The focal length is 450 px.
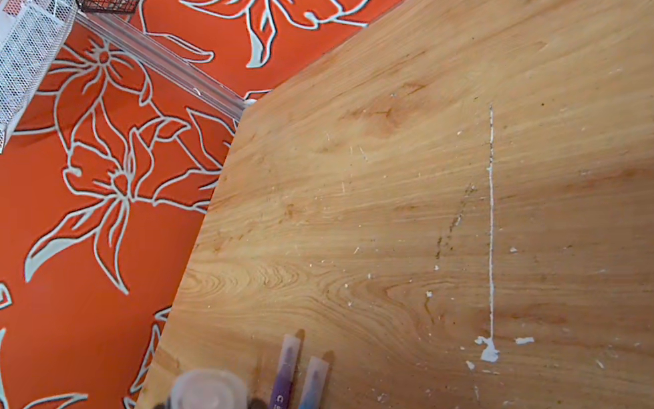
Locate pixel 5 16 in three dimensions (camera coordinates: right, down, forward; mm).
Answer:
(-441, -244, 517)

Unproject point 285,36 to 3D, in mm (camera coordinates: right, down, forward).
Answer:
(-69, -249, 701)

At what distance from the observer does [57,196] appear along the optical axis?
26.61 inches

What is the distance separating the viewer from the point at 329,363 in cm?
39.9

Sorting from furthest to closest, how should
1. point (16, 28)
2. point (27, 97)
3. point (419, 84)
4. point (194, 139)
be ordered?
point (194, 139) > point (27, 97) > point (16, 28) > point (419, 84)

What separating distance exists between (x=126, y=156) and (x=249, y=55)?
28.2 centimetres

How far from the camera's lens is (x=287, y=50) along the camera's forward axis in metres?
0.731

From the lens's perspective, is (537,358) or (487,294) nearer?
(537,358)

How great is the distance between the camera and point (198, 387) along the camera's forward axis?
0.270ft

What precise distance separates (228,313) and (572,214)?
395 millimetres

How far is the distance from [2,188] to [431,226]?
64.4 cm

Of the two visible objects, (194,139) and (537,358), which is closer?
(537,358)

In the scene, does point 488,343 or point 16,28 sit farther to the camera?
point 16,28

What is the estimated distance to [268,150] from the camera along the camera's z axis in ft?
2.277

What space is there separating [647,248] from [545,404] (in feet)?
0.287

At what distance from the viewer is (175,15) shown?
71.2cm

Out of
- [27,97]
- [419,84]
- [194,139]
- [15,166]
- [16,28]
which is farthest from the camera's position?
[194,139]

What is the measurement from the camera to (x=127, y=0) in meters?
0.677

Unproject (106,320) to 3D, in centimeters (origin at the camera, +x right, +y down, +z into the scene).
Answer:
(-37.2, 18.6, 70.8)

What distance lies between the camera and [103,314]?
0.706 m

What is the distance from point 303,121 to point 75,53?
1.481 feet

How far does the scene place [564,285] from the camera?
11.39 inches

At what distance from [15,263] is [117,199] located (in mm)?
192
